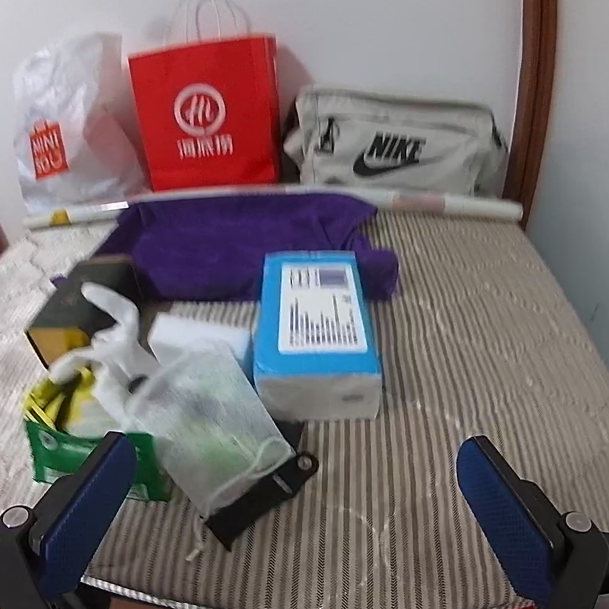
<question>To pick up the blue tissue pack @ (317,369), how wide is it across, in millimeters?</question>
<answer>The real-world width of the blue tissue pack @ (317,369) is close to 88 mm.</answer>
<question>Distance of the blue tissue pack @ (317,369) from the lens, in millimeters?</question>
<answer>From the lens, the blue tissue pack @ (317,369) is about 262 mm away.</answer>
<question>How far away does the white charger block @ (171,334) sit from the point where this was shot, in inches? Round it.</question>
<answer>Relative to the camera, the white charger block @ (171,334) sits at a depth of 11 in.</answer>
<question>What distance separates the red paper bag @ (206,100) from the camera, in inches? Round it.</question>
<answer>The camera is separated from the red paper bag @ (206,100) by 21 in.</answer>
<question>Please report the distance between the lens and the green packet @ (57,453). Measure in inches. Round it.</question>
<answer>The z-distance from the camera to the green packet @ (57,453) is 10 in.</answer>
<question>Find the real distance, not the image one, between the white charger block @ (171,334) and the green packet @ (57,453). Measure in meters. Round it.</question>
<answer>The white charger block @ (171,334) and the green packet @ (57,453) sit about 0.14 m from each other.</answer>
